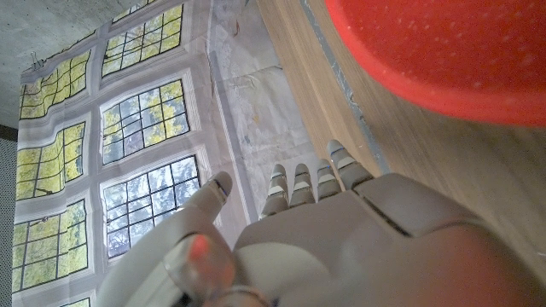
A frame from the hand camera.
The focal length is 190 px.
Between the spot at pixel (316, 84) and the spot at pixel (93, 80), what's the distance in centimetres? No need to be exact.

73 centimeters.

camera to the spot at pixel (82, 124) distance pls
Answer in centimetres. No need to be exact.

59 centimeters.

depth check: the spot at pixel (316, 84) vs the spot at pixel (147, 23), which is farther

The spot at pixel (147, 23).

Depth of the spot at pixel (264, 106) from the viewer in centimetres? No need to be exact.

52 centimeters.

